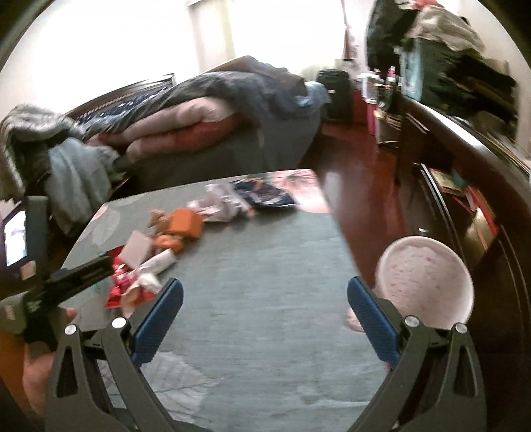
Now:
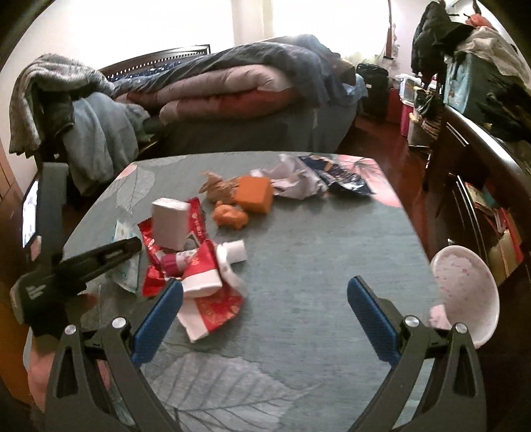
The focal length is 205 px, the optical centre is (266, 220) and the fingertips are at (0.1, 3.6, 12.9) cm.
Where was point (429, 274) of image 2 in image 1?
[352, 273]
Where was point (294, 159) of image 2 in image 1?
[223, 186]
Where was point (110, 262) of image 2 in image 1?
[87, 282]
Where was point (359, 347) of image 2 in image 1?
[264, 345]
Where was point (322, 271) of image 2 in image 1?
[237, 281]
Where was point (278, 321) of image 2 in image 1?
[198, 324]
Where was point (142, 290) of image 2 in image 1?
[107, 304]
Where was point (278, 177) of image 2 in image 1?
[208, 205]
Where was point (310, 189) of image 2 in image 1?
[230, 212]
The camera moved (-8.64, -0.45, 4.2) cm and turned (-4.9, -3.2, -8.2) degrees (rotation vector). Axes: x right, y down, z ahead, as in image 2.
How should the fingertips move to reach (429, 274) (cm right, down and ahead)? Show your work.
In image 1: (352, 273)
Lens distortion: too large to triangulate
Depth ≈ 17.6 cm
Right of the camera ≈ 19.1 cm
Down from the camera ≈ 6.3 cm
From the fingertips = (right, down, depth) - fingertips = (19.1, 6.3, 17.6) - (0.1, 3.6, 12.9) = (19.0, 2.7, 4.7) cm
Is that point where the fingertips would close? no
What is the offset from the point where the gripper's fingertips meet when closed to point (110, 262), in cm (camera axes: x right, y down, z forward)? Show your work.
In image 1: (87, 282)
Lens distortion: too large to triangulate
Depth ≈ 12.1 cm
Right of the camera ≈ -12.0 cm
Down from the camera ≈ 3.2 cm
From the fingertips = (right, down, depth) - fingertips = (-12.0, 3.2, 12.1) - (0.1, 3.6, 12.9) = (-12.1, -0.4, -0.8) cm
Is that point where the fingertips would close? no
